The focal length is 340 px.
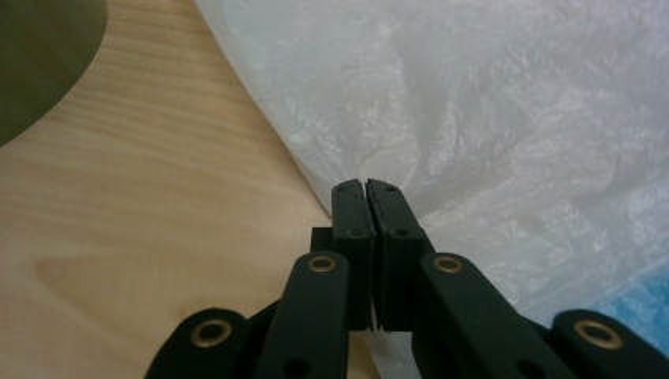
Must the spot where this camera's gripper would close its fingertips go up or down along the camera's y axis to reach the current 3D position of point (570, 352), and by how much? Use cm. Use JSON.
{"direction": "down", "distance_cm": 2.1}

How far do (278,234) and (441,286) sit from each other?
0.07m

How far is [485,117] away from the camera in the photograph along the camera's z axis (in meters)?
0.12

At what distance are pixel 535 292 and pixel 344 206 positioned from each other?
0.06m

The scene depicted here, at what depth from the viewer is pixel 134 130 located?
0.14 metres

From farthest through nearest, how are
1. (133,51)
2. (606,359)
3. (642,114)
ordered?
(133,51), (642,114), (606,359)

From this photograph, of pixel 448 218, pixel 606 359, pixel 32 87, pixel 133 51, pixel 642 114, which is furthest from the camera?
pixel 133 51

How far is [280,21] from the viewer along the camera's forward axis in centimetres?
15.3

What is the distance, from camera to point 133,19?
176mm

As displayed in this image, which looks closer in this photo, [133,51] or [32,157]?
[32,157]

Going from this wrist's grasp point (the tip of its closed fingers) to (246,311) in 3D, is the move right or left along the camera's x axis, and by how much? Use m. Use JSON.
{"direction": "left", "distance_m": 0.036}

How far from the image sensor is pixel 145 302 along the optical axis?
4.34 inches

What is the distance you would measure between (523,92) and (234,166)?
0.11m

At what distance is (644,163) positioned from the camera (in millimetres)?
110

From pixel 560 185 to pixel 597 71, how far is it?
2.43 inches

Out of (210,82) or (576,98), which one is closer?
(576,98)

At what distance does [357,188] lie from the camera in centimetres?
9.5

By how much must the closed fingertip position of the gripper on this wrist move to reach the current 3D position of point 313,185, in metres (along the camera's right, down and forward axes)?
(-0.016, -0.008, 0.000)

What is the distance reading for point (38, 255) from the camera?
11.9 cm

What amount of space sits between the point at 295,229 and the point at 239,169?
0.108 feet

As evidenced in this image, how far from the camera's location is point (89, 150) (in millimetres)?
139

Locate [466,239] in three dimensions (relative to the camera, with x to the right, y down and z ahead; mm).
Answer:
(38, 14, 98)

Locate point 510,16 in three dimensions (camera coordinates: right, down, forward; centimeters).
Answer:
(7.4, -7.2, 14.3)

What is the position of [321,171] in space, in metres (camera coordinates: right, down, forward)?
(-0.004, -0.006, 0.109)

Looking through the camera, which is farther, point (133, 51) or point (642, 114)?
point (133, 51)

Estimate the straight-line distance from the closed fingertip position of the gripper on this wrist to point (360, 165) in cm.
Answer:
1.4

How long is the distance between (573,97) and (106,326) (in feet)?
0.59
